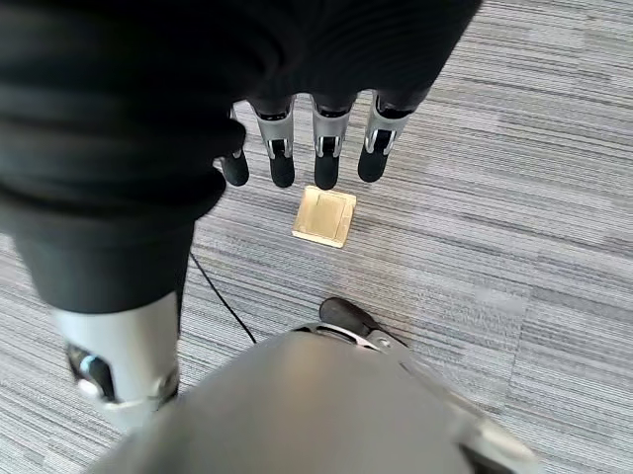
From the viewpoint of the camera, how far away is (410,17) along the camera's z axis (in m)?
0.066

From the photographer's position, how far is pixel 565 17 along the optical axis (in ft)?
1.718

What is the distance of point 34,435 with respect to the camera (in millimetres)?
665

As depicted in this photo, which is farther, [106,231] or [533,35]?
[533,35]

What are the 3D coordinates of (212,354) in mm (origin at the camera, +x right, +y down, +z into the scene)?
(-167, 194, 591)

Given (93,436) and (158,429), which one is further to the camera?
(93,436)

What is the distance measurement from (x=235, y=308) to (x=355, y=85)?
543 mm

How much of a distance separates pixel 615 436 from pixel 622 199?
0.365m

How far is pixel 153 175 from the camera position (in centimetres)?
4.9

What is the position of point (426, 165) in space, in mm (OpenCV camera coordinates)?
(220, -151, 547)

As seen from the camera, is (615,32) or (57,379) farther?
(57,379)

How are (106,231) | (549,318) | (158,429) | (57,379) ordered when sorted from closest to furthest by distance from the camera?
(106,231) < (158,429) < (549,318) < (57,379)

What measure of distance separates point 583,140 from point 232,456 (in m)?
0.674

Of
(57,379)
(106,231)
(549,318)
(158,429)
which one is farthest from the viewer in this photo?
(57,379)

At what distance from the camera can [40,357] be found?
67.8 cm

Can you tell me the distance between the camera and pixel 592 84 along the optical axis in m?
0.505

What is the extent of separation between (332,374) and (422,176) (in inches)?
19.58

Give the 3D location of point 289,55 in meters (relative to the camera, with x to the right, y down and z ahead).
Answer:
(-0.002, -0.041, 0.065)

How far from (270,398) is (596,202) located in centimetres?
64.1

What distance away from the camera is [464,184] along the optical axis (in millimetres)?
533

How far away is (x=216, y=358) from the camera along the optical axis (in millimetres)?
589

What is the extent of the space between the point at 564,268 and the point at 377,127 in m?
0.526

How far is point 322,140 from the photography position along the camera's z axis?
163mm
